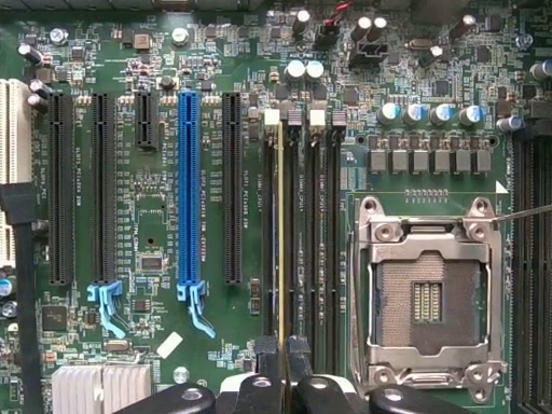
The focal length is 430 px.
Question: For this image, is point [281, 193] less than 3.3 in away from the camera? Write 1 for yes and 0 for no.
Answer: 0

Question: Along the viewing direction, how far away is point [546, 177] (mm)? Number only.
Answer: 214

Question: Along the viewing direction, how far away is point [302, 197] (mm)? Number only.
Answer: 207

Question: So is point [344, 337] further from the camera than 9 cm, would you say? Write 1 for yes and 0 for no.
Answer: 1

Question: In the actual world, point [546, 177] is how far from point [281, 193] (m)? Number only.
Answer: 0.132

